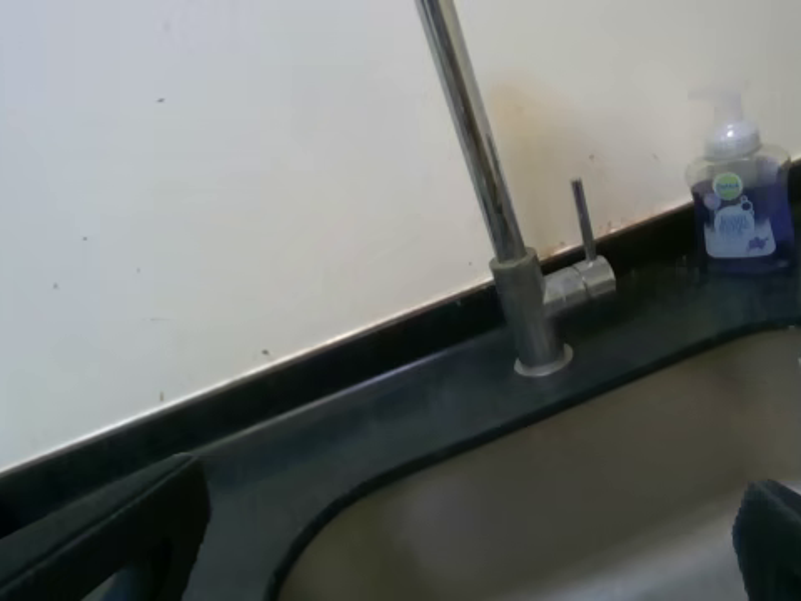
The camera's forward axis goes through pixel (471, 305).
How would the fingertips need to move, in mm along the camera axes x right, y down, z forward, to reach the faucet? Give x, y, z.
(48, -43, 320)
Using the camera's axis convention (x right, y down, z forward), give the vector in mm that goes from the gripper's fingertips to the soap bottle.
(222, -143, 356)
